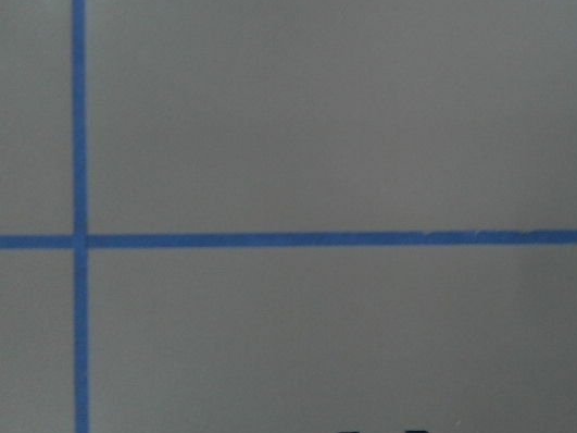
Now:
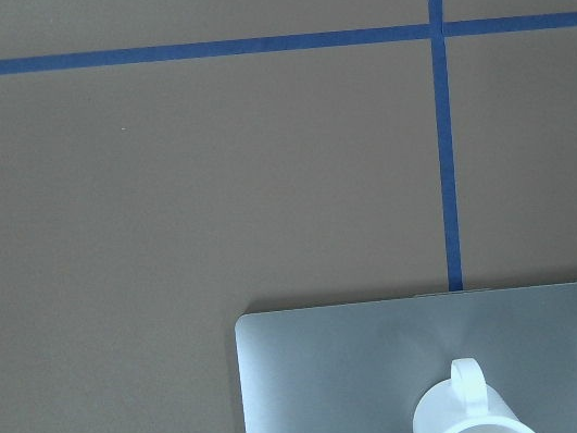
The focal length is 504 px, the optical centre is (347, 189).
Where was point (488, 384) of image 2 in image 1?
out of view
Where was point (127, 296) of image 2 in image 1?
out of view
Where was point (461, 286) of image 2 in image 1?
out of view
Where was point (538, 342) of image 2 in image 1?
out of view
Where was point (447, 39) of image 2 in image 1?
[92, 251]
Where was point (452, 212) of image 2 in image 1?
[84, 430]
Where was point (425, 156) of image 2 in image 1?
[62, 368]
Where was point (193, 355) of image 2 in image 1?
out of view
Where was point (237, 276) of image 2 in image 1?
out of view
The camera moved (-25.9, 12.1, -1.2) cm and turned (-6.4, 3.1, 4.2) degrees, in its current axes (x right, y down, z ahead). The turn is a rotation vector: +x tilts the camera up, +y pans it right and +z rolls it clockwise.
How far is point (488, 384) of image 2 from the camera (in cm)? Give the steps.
Same point in image 1: out of view, so can't triangulate
Depth by eye ~ 35.3 cm
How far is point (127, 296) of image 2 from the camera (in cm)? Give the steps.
Same point in image 1: out of view, so can't triangulate
Depth by eye ~ 35.9 cm
